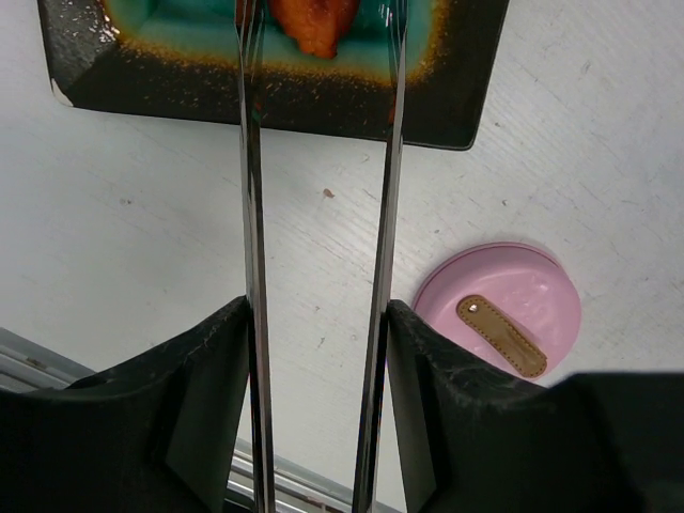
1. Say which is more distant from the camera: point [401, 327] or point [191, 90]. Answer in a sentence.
Point [191, 90] is the farther one.
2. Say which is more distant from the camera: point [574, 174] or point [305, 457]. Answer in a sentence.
Point [305, 457] is the farther one.
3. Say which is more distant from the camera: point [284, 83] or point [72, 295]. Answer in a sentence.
Point [72, 295] is the farther one.
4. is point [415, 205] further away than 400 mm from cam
No
